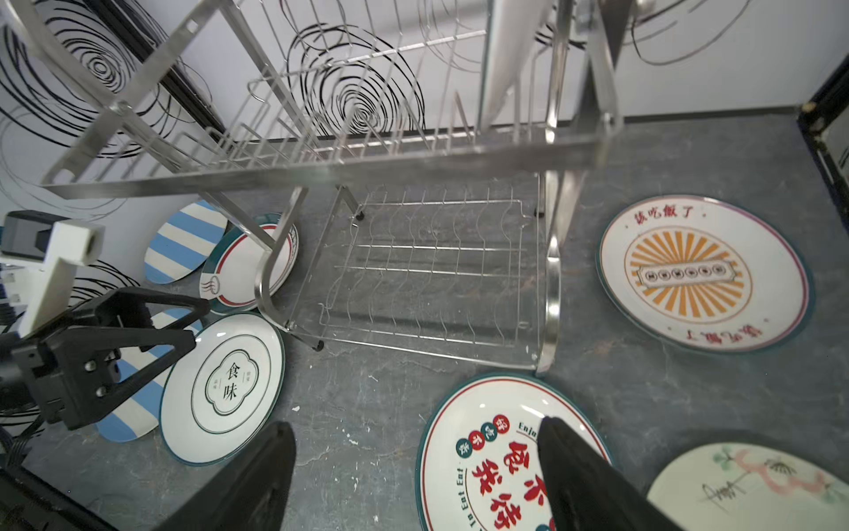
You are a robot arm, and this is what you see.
- the flat sunburst plate @ <703, 273> distance along gripper axis: 24.6 centimetres
- the flat sunburst plate @ <703, 273> left/right of gripper: right
